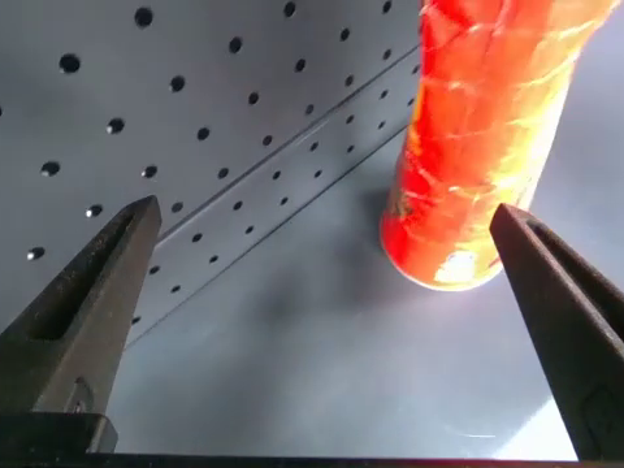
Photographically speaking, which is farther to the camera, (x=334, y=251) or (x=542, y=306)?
(x=334, y=251)

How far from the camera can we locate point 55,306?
82 millimetres

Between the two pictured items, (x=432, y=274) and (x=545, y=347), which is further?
(x=432, y=274)

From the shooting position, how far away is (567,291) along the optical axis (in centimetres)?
9.3

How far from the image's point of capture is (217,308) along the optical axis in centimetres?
22.7

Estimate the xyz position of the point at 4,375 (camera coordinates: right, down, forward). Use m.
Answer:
(-0.051, 0.023, 0.067)

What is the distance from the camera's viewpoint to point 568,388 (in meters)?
0.092

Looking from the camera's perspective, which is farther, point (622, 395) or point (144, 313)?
point (144, 313)

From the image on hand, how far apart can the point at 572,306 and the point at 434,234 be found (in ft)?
0.347

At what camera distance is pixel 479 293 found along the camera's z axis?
0.723ft

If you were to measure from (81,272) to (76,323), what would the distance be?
16 millimetres

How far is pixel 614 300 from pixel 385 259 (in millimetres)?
146

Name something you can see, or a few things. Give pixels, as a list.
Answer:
- back red can (475, 143)

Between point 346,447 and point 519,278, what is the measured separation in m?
0.122

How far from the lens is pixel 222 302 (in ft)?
0.749

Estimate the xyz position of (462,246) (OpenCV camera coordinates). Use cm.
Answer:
(6.8, 0.6, 19.6)

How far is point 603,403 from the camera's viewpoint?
8.2 centimetres

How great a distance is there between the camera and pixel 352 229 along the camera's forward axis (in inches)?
9.62
